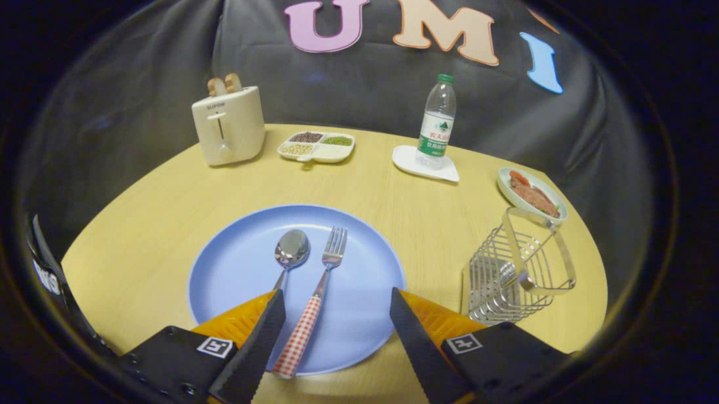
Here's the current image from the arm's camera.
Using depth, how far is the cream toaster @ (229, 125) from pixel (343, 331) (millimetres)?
428 millimetres
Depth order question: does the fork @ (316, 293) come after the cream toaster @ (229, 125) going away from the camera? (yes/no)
no
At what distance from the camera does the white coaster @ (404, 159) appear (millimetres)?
461 millimetres
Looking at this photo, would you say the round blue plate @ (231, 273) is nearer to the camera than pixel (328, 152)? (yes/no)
yes
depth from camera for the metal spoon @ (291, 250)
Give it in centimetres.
22.3 centimetres
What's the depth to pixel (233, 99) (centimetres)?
30.8 centimetres
